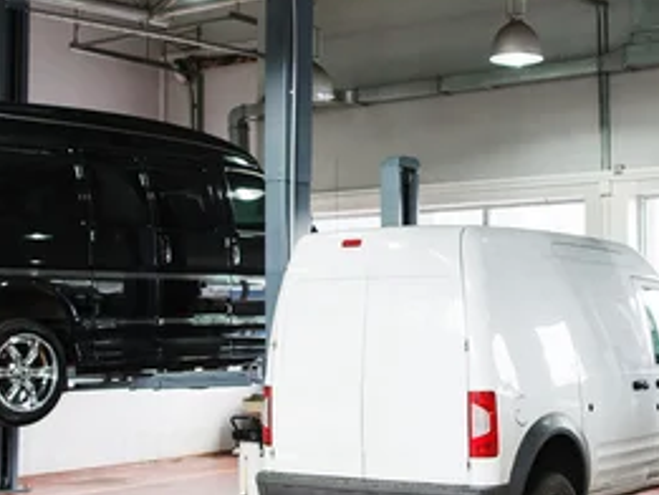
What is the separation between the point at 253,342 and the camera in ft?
34.3

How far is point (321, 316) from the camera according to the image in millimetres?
7426

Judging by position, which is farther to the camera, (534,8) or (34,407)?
(534,8)

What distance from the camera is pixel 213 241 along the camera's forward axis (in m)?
10.1

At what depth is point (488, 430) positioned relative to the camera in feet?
22.4

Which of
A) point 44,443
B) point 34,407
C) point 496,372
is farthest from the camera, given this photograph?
point 44,443

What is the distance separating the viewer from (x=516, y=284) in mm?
7193

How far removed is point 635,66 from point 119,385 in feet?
23.3

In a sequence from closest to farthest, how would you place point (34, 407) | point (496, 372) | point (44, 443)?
point (496, 372) → point (34, 407) → point (44, 443)

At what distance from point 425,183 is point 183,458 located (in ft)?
14.7

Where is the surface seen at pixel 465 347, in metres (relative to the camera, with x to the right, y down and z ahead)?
(0.72, 0.53, 6.88)

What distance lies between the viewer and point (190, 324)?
32.5 ft

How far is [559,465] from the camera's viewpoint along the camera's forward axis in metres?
7.51

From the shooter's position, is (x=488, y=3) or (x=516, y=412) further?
(x=488, y=3)

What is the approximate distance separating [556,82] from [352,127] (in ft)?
10.4

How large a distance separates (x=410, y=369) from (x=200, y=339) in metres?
3.29

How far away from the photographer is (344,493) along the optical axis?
23.8 ft

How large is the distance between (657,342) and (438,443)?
235 centimetres

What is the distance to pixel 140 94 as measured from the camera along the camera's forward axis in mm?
19941

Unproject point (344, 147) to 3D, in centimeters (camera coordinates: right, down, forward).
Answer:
(20, -131, 1728)

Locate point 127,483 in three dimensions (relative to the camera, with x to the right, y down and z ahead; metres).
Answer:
(-1.92, 2.27, 12.91)

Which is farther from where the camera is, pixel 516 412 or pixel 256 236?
pixel 256 236

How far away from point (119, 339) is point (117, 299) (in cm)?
29
